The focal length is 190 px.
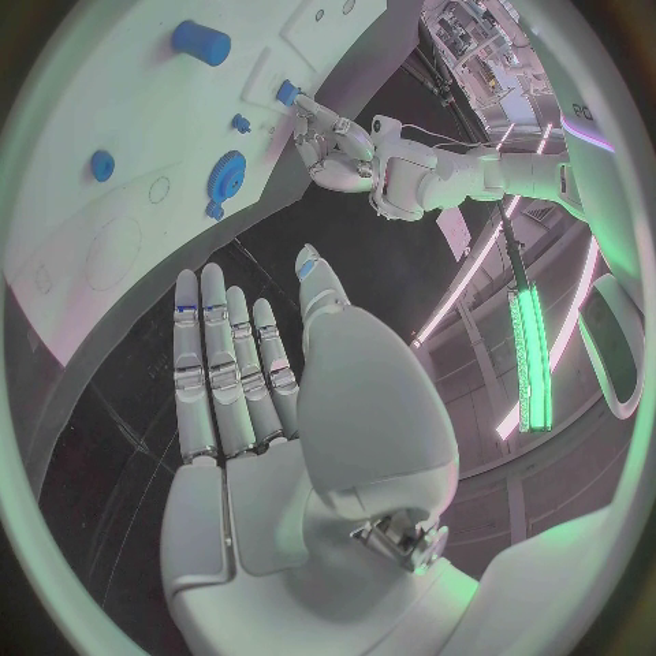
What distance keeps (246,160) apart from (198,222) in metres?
0.10

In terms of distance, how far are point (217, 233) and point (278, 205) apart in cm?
30.1

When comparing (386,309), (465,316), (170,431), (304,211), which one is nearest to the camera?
(170,431)

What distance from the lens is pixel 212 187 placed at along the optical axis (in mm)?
177

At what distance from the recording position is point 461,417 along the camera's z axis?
84.15 inches

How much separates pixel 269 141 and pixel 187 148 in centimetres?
16.4

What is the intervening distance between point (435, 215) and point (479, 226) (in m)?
0.43

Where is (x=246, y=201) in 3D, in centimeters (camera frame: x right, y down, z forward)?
(-14.7, -19.9, 31.3)

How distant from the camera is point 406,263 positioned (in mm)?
987

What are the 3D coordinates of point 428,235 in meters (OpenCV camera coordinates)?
(0.641, -0.442, 0.942)

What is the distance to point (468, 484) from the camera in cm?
130.8

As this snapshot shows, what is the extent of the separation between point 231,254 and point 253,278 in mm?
146

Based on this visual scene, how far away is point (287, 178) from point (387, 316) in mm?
856

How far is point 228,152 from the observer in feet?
0.56

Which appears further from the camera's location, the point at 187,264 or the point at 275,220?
the point at 275,220

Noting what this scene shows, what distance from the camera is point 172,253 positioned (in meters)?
0.20

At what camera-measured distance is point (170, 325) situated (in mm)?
590

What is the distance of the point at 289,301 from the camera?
0.95 m

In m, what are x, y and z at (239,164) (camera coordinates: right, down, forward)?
(-0.105, -0.169, 0.189)

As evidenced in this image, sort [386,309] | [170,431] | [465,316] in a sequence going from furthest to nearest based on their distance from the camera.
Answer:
[465,316]
[386,309]
[170,431]

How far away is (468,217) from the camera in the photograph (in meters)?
0.92

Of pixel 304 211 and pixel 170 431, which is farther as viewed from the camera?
pixel 304 211

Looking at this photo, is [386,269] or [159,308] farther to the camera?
[386,269]
